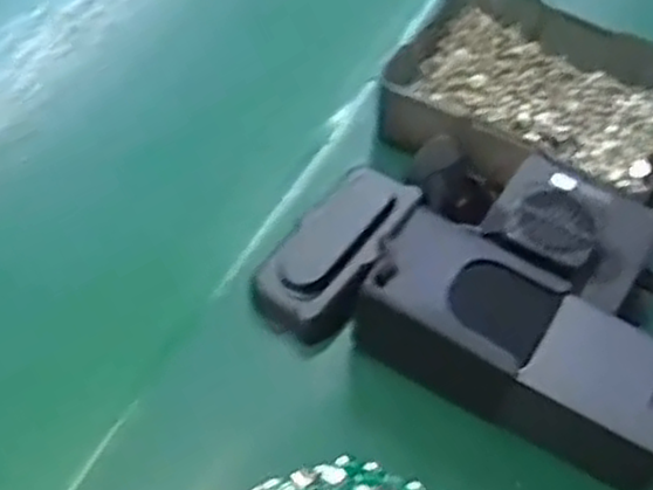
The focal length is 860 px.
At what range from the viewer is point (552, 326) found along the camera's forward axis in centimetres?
38.9

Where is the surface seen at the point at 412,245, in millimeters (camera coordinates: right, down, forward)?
(41, 1, 408)

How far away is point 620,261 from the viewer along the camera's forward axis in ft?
1.401

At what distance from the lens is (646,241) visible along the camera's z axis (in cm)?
43.8

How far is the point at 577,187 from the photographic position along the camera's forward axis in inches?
17.41

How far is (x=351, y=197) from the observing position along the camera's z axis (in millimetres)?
473

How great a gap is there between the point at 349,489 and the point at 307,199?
6.71 inches

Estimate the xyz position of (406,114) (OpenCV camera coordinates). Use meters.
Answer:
(0.045, -0.071, 0.488)

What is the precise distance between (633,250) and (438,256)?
10.4cm

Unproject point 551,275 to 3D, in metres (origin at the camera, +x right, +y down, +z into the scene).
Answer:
(0.106, 0.015, 0.405)

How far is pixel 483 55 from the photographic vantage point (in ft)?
1.796

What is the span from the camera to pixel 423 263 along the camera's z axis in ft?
1.313

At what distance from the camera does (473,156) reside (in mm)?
478

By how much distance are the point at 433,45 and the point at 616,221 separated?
0.173 meters

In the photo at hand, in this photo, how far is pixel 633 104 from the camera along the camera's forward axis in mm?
519
